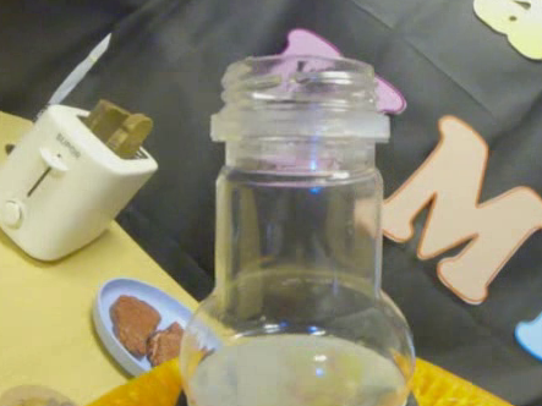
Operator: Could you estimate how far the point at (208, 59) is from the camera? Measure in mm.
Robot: 1033 millimetres
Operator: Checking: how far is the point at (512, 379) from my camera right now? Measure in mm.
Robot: 764 millimetres
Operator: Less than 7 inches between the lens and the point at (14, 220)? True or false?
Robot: False
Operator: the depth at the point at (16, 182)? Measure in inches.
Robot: 17.3 inches
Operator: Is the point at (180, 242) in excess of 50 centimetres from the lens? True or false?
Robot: True
